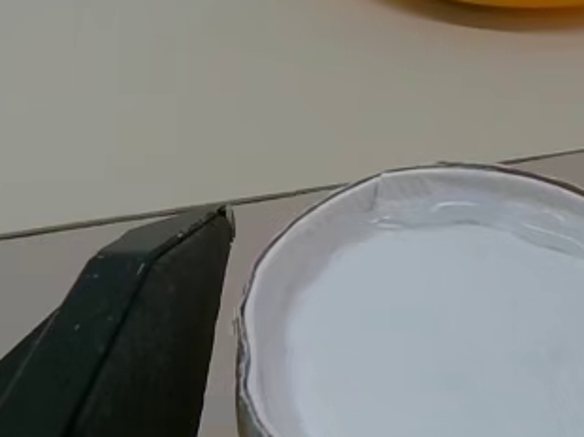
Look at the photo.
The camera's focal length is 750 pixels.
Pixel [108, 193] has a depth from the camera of 245 millimeters.
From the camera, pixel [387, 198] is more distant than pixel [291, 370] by 21 millimeters.
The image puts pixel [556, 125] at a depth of 243 millimeters.
